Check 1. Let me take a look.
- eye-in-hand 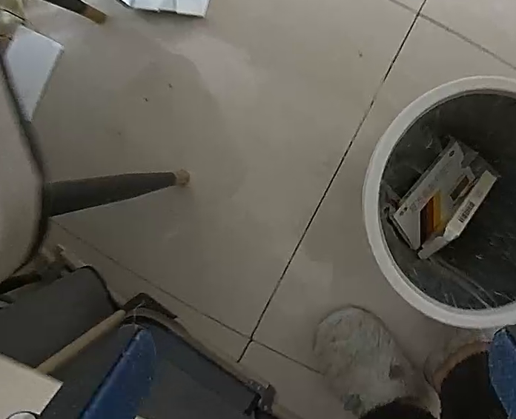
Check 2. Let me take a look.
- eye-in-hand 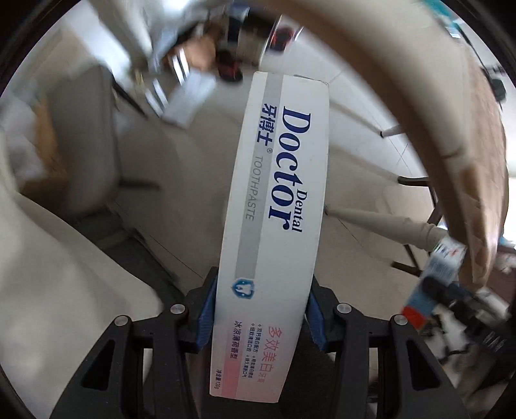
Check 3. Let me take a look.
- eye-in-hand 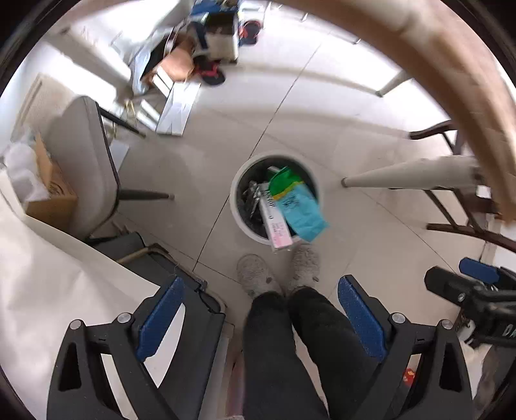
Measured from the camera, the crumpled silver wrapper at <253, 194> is 51 centimeters away.
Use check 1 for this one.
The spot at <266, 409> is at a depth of 73 centimeters.
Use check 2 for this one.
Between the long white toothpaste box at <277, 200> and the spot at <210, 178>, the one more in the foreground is the long white toothpaste box at <277, 200>.
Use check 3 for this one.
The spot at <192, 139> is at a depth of 66 centimeters.
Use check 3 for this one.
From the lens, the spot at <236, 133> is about 66 centimeters away.
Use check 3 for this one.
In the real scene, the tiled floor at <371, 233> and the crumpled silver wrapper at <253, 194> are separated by 51 centimeters, point to point.
